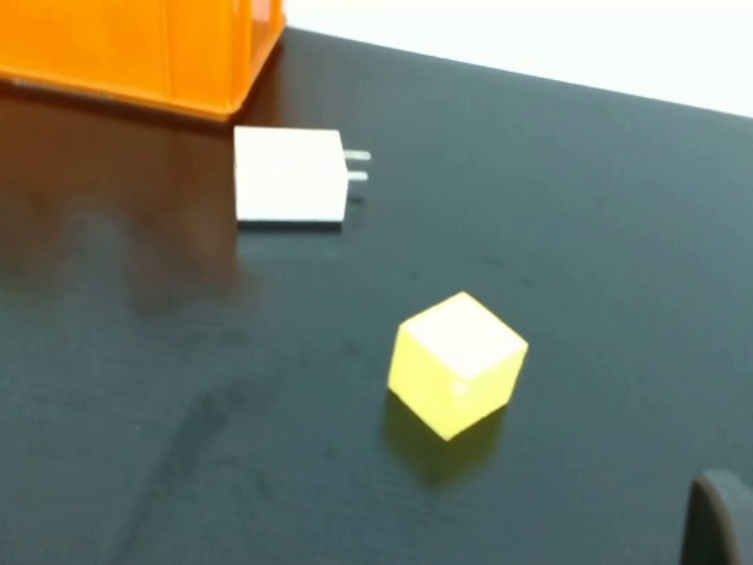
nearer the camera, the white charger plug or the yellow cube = The yellow cube.
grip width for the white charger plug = 1.8 inches.
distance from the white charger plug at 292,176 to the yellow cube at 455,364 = 5.5 inches.
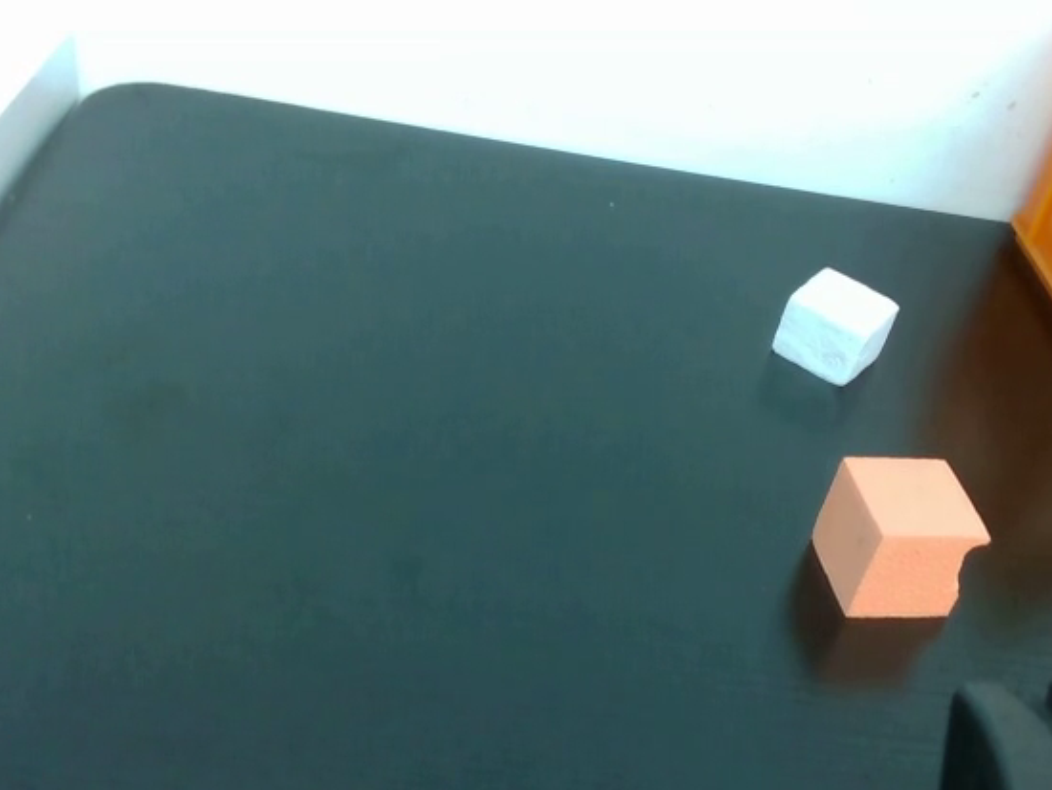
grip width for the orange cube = 2.3 inches.
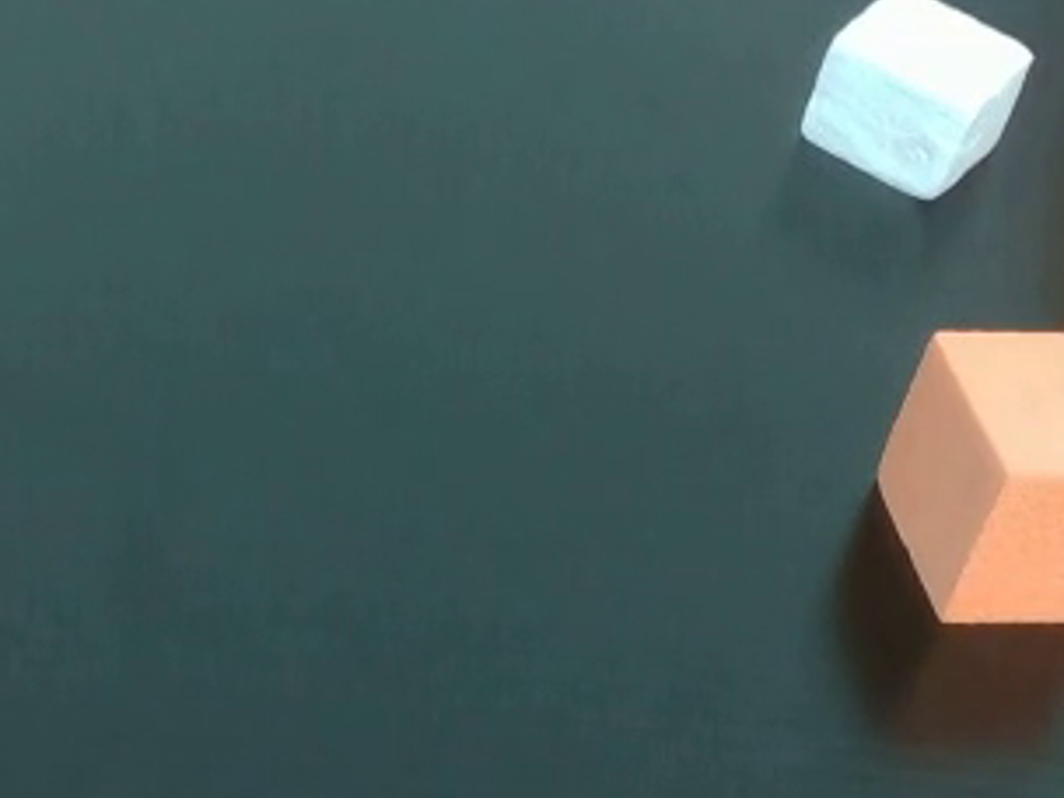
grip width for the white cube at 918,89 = 1.7 inches.
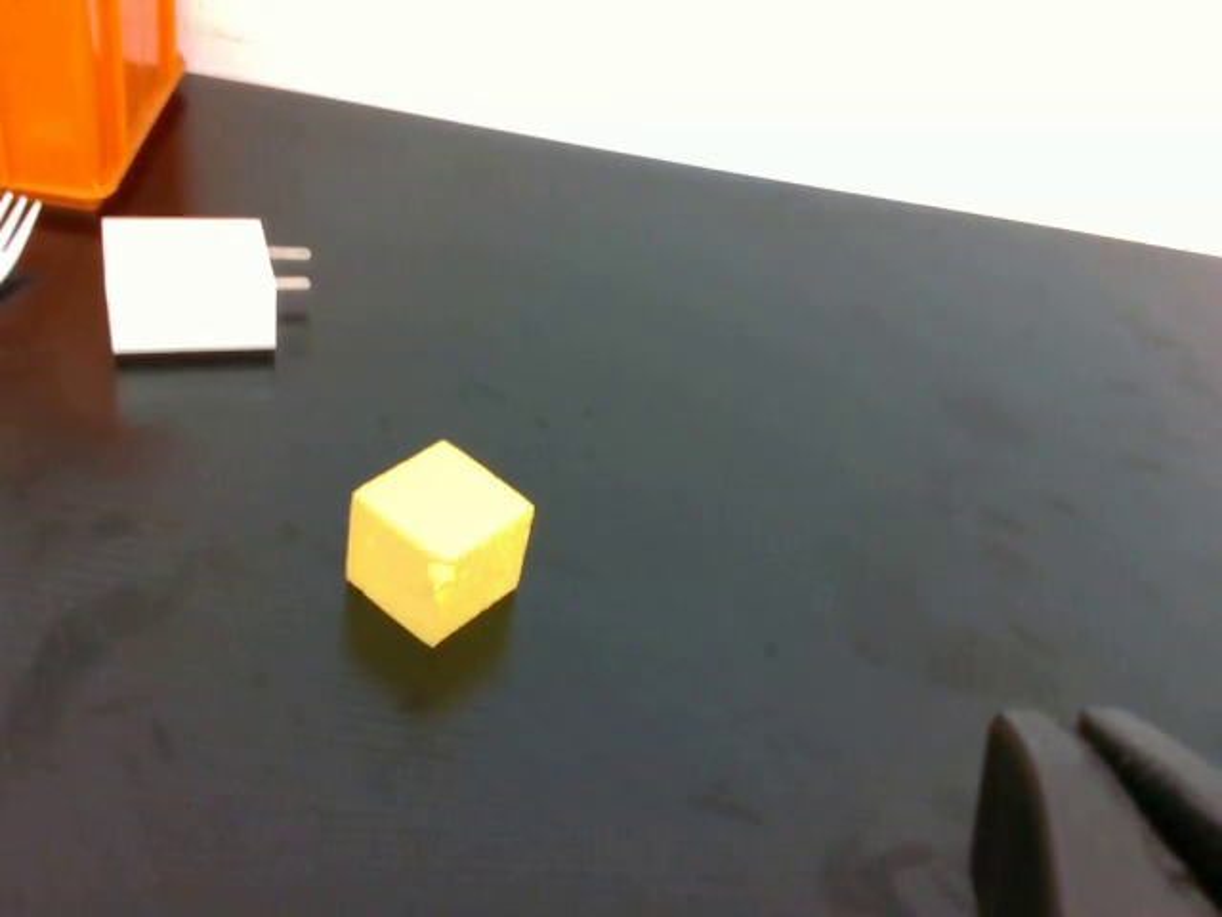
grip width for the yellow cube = 2.2 inches.
